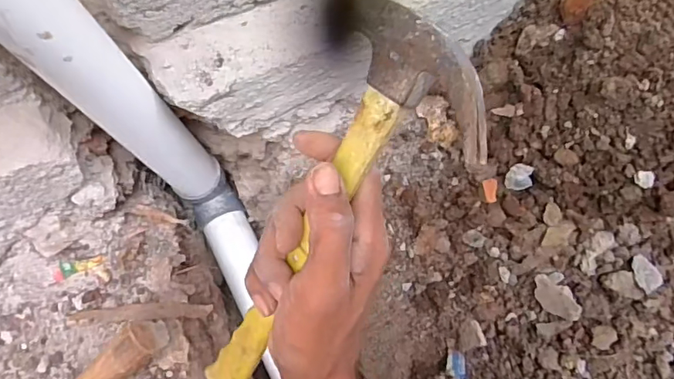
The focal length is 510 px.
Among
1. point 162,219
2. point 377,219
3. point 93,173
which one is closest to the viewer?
point 377,219

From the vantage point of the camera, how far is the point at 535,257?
535 millimetres

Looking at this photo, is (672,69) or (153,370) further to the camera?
(153,370)

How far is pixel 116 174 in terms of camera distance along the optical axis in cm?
59.4

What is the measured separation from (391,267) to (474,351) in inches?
5.01

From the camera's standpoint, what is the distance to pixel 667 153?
1.582 feet

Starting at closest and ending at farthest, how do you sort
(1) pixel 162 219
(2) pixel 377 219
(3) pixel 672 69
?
(2) pixel 377 219, (3) pixel 672 69, (1) pixel 162 219

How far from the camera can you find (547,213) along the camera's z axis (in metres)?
0.534

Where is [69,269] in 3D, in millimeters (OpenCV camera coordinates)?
(-290, 86, 575)

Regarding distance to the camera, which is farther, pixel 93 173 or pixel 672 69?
pixel 93 173

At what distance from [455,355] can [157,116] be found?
1.337ft

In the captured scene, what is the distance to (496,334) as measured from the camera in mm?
548

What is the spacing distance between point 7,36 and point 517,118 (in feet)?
1.502

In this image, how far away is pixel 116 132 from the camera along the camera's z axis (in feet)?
1.654

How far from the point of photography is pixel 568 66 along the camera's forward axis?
51.6 centimetres

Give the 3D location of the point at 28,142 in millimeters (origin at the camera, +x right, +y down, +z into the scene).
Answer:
(-280, -44, 475)

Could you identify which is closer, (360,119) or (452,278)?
(360,119)

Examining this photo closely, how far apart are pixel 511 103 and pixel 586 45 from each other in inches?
3.63

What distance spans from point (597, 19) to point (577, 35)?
25 mm

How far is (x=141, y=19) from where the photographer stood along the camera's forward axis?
1.445ft

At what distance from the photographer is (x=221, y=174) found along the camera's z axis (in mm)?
685

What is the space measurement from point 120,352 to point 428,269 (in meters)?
0.326

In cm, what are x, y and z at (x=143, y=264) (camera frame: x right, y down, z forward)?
(-21.9, 8.4, 59.6)
